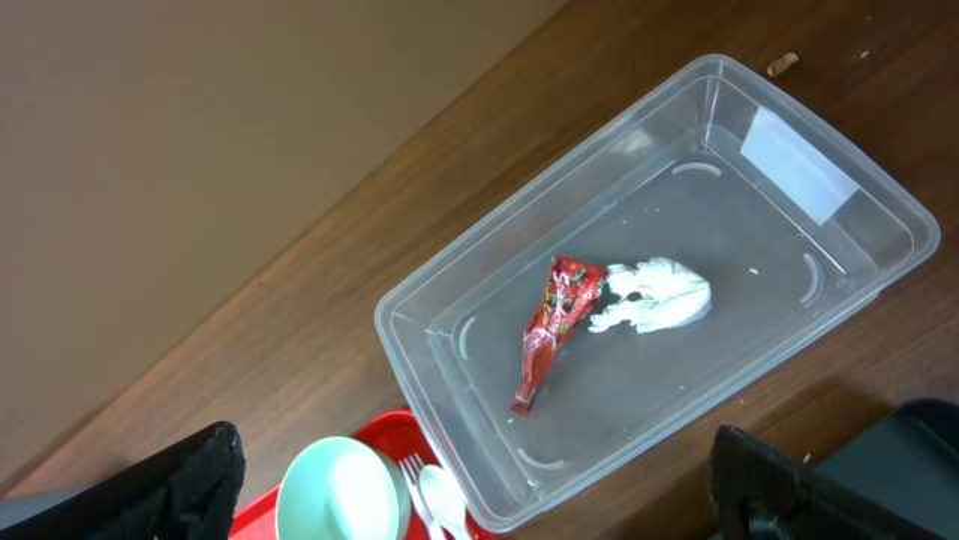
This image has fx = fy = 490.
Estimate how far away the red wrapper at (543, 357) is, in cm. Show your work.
Real size ≈ 13.3 cm
Edge pixels: (522, 412), (582, 262)
Size in the image = √((582 - 522)² + (412 - 262)²) = 162 px
Depth = focal length × real size / size in the image = 490 × 13.3 / 162 = 40.2 cm
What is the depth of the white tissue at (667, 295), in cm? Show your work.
Real size ≈ 7.2 cm
Edge pixels: (615, 295), (711, 295)
Size in the image = 711 - 615 = 96 px
Depth = focal length × real size / size in the image = 490 × 7.2 / 96 = 36.8 cm
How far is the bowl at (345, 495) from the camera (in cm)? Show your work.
Real size ≈ 10.5 cm
Edge pixels: (280, 488), (405, 488)
Size in the image = 405 - 280 = 125 px
Depth = focal length × real size / size in the image = 490 × 10.5 / 125 = 41.2 cm
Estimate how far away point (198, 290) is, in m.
0.537
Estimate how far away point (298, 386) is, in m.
0.501
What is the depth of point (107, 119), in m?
0.354
